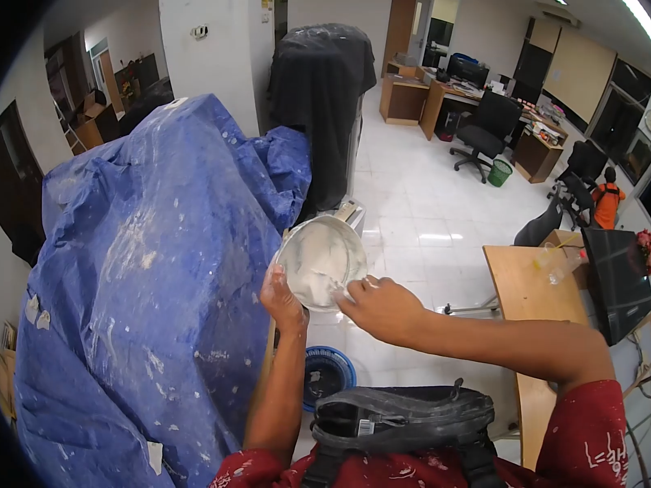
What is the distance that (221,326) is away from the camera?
503mm

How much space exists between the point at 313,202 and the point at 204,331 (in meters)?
0.903

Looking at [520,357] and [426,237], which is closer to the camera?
[520,357]

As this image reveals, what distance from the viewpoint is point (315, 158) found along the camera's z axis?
1120 mm

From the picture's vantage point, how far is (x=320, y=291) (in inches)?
17.85

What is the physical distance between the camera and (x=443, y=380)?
4.130 ft

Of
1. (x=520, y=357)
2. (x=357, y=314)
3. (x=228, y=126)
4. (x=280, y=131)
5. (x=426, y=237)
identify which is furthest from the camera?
(x=426, y=237)

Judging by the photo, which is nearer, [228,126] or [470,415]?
[470,415]

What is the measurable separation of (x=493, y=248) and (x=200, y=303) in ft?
3.400

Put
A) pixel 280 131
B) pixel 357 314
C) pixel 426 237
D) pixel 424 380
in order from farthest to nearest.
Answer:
pixel 426 237, pixel 424 380, pixel 280 131, pixel 357 314

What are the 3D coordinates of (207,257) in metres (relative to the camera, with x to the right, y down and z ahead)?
(-0.267, 0.028, 0.521)

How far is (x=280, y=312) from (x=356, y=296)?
0.424ft

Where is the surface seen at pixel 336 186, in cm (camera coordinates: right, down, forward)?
(5.3, -30.2, 129.1)

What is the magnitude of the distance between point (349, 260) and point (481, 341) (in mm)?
322

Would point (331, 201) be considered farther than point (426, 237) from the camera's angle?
No

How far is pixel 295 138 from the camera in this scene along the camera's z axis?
3.593ft

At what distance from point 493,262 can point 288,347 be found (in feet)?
2.888

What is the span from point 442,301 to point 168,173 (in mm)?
1639

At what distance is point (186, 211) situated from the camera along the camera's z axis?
56.3 centimetres

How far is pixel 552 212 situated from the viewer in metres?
1.143

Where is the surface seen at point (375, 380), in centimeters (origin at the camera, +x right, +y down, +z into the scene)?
(27.0, 79.5, 127.9)

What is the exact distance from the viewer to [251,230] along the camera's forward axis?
702 millimetres

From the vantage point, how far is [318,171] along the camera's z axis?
1.160 metres
